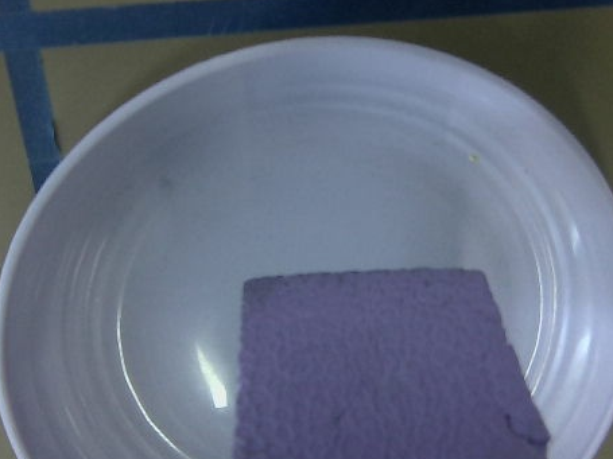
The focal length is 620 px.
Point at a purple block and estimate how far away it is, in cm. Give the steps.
Pixel: (391, 436)
Edge pixels: (237, 411), (536, 411)
Span in pixels = 536 - 237 = 299 px
Actual span ≈ 5.6 cm
Distance from the camera = focal length * actual span / span in pixels = 620 * 5.6 / 299 = 11.6 cm
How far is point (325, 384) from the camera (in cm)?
12.3
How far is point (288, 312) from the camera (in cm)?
13.9
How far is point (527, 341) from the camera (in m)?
0.22
